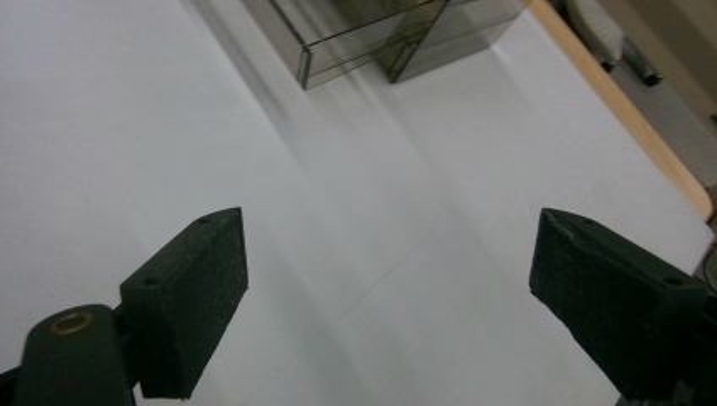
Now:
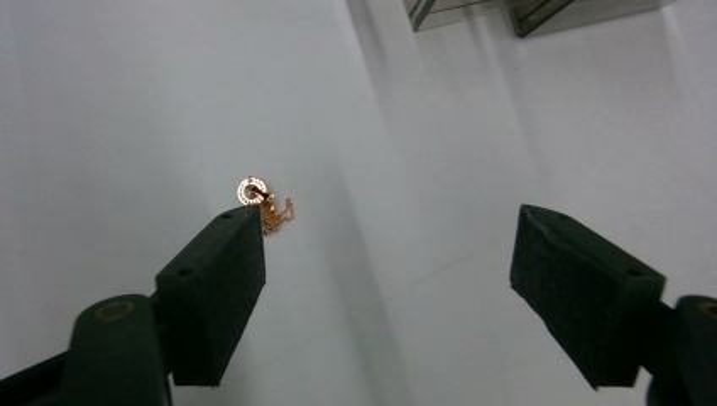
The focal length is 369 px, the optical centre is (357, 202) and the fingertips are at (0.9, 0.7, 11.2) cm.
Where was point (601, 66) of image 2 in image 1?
[463, 93]
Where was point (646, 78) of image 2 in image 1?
[500, 96]
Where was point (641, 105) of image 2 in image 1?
[505, 116]
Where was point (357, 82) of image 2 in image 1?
[268, 137]
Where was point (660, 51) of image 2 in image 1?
[502, 76]
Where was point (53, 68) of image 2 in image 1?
out of view
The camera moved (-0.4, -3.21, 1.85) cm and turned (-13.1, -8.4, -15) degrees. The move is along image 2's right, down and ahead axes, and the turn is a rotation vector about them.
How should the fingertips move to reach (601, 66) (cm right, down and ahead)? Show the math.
In image 1: (463, 93)
Lens distortion: small
With the camera's turn undone = (463, 93) rotated by (13.1, 8.4, 15) degrees = (579, 29)
Shift in y = 29 - 66 = -37 px
Pixels from centre = 29 - 202 = -173 px
Depth = (focal length * move down - pixels from centre * move ahead) / shift = (369 * (-3.21) - (-173) * 1.85) / (-37) = (-1184.49 - (-320.05)) / (-37) = -864.44 / (-37) = 23.4 cm
Right of the camera ~ 15.6 cm
Down from the camera ~ -8.7 cm
From the fingertips = (right, down, depth) - fingertips = (15.6, -8.7, 23.4) - (0.9, 0.7, 11.2) = (14.7, -9.4, 12.2) cm
Between the fingers? no
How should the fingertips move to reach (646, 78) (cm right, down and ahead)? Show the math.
In image 1: (500, 96)
Lens distortion: small
With the camera's turn undone = (500, 96) rotated by (13.1, 8.4, 15) degrees = (623, 42)
Shift in y = 42 - 78 = -36 px
Pixels from centre = 42 - 202 = -160 px
Depth = (focal length * move down - pixels from centre * move ahead) / shift = (369 * (-3.21) - (-160) * 1.85) / (-36) = (-1184.49 - (-296)) / (-36) = -888.49 / (-36) = 24.7 cm
Right of the camera ~ 19.6 cm
Down from the camera ~ -8.4 cm
From the fingertips = (right, down, depth) - fingertips = (19.6, -8.4, 24.7) - (0.9, 0.7, 11.2) = (18.7, -9.1, 13.5) cm
Between the fingers? no
